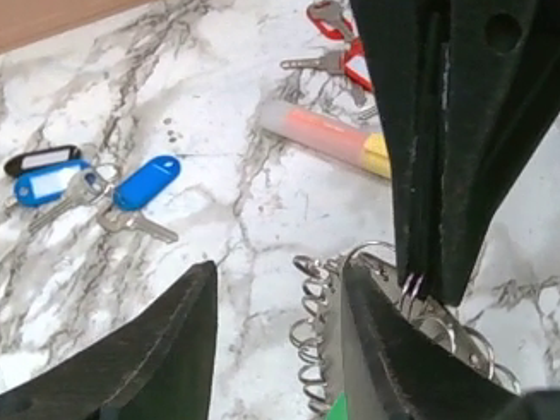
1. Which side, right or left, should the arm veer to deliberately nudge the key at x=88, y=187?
left
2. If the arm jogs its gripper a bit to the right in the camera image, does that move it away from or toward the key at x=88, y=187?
away from
